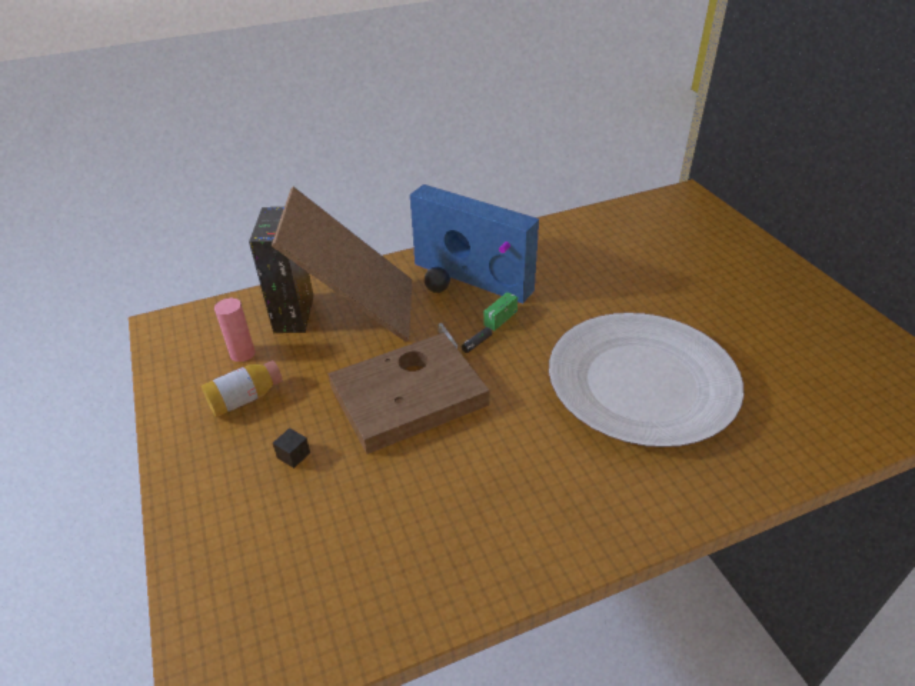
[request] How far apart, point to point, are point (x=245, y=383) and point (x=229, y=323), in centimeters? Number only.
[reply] 9.2
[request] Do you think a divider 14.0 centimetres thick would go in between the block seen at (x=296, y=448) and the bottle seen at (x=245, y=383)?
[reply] no
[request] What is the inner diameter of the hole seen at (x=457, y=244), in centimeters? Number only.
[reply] 4.7
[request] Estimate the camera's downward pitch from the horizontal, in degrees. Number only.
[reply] 42
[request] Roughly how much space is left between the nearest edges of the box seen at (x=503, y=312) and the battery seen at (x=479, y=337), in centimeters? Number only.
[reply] 0.9
